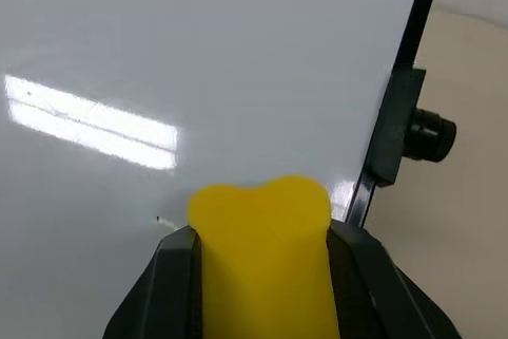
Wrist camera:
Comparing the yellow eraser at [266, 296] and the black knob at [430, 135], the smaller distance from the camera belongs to the yellow eraser.
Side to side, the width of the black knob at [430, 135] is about 1.4 cm.
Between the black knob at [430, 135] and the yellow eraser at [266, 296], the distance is 7.2 cm.
